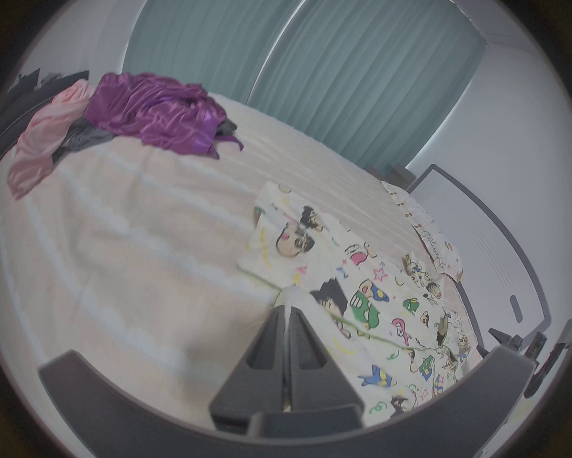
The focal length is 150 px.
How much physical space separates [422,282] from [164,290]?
1.560 ft

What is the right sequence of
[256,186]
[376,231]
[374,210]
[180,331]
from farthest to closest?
[374,210]
[376,231]
[256,186]
[180,331]

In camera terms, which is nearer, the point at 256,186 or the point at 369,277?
the point at 369,277

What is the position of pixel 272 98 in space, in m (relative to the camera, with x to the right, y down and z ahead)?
(-0.104, -1.084, 1.050)

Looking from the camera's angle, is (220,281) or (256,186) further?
(256,186)

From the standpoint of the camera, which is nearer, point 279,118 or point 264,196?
point 264,196

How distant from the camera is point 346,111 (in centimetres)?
106.5

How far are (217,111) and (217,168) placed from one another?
0.18m

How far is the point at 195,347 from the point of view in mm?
86

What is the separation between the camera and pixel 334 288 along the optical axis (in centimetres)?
16.8

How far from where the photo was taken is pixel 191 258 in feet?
0.43

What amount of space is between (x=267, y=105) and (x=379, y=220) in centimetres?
128.3

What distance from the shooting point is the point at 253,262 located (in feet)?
0.51

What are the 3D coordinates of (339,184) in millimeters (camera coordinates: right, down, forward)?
(183, -149, 492)

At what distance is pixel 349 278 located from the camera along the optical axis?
0.19 meters

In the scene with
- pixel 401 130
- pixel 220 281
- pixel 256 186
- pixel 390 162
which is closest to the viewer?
pixel 220 281

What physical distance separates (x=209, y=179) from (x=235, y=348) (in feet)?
0.72

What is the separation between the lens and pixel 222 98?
2.570 feet

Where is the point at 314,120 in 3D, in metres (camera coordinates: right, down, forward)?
(0.253, -0.933, 1.144)

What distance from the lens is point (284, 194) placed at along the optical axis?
0.853ft

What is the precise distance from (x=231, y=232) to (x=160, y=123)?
0.838 feet

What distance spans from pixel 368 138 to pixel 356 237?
4.655 ft

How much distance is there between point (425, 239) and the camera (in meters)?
0.58
